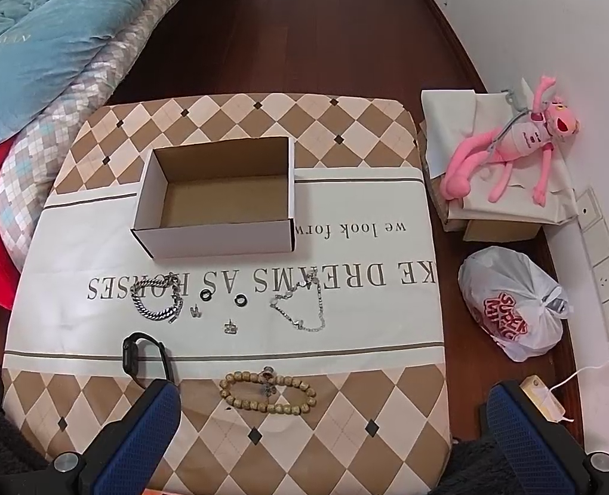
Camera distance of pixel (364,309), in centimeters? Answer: Its depth is about 41.0 centimeters.
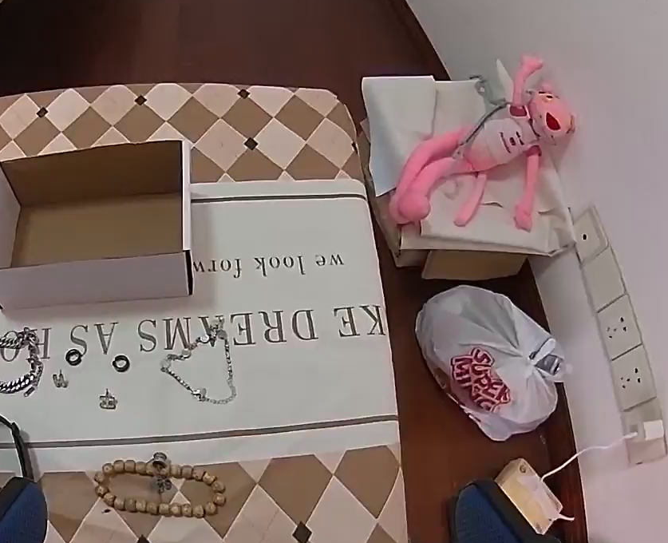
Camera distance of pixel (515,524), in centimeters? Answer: Its depth is about 8.7 centimeters.
